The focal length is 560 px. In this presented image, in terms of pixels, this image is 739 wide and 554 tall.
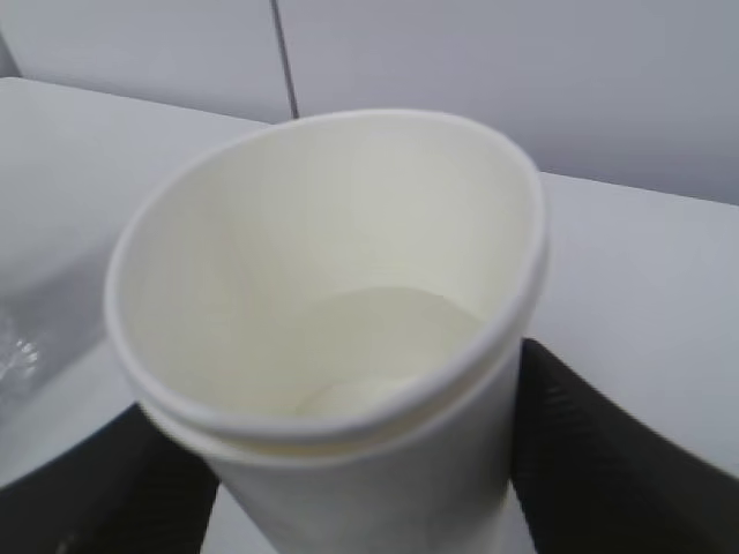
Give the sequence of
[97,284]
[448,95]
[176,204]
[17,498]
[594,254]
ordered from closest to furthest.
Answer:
1. [17,498]
2. [176,204]
3. [594,254]
4. [97,284]
5. [448,95]

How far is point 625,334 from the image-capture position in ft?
0.806

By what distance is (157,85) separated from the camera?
535 mm

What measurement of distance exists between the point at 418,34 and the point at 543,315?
8.46 inches

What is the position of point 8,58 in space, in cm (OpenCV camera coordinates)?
(-40.6, -22.1, 63.7)

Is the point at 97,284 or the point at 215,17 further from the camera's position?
the point at 215,17

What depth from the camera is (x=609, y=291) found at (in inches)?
10.47

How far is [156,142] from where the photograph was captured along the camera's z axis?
1.534 ft

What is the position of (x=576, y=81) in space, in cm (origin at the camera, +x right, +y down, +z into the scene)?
(12.4, -10.6, 34.6)

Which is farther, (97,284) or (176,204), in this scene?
(97,284)

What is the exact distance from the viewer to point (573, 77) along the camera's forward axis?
0.346 metres

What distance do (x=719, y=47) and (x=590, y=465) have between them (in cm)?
29.9

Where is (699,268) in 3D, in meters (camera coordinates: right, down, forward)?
(0.153, 0.006, 0.268)

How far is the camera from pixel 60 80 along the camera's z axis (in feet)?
1.993

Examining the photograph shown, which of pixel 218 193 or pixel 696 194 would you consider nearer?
pixel 218 193

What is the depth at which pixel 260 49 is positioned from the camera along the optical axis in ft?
1.475

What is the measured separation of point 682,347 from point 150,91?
0.499 m

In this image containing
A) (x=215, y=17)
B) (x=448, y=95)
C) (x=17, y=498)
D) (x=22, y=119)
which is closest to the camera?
(x=17, y=498)

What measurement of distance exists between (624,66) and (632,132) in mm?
42

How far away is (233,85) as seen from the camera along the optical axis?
1.599 ft

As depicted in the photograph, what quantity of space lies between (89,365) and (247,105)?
279 millimetres

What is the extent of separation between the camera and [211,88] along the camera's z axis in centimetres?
50.3
